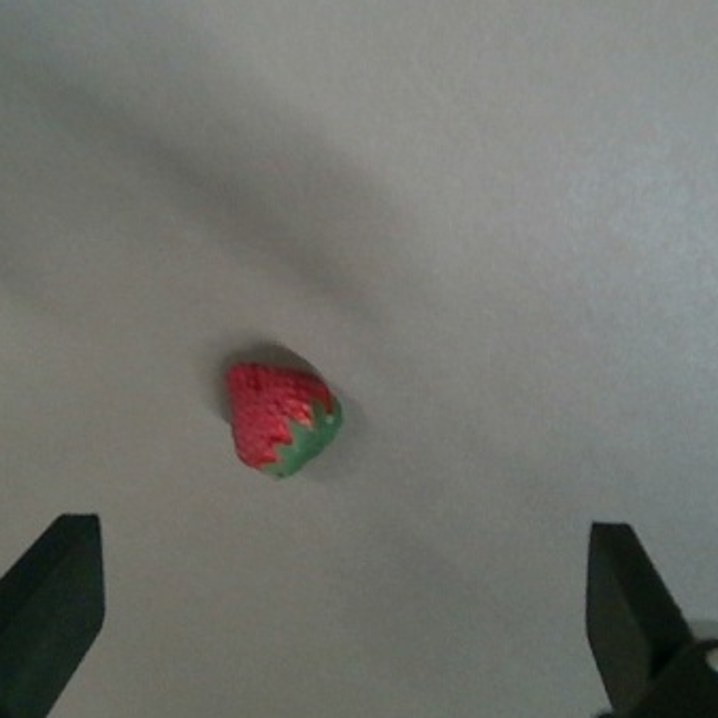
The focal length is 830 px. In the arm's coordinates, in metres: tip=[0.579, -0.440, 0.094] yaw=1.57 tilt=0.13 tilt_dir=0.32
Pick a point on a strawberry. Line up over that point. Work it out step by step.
Strawberry: pixel (286, 412)
Going straight down, the gripper lands at: (352, 391)
Gap right in the image: about -0.019 m
Gap up in the image: about 0.003 m
Image right, in the arm's axes = (cos(yaw), sin(yaw)) = (cos(1.57), sin(1.57)) = (0.001, 1.000)
Image up, in the arm's axes = (-sin(yaw), cos(yaw)) = (-1.000, 0.001)
Move = gap right * image right + gap up * image up = -0.019 * (0.001, 1.000) + 0.003 * (-1.000, 0.001) = (-0.003, -0.019) m
Target = tip + move = (0.579, -0.440) + (-0.003, -0.019) = (0.576, -0.459) m
Length of the move = sqrt((-0.003)^2 + (-0.019)^2) = 0.019 m
Already lined up (within 0.02 m)? 0.019 < 0.02, so yes
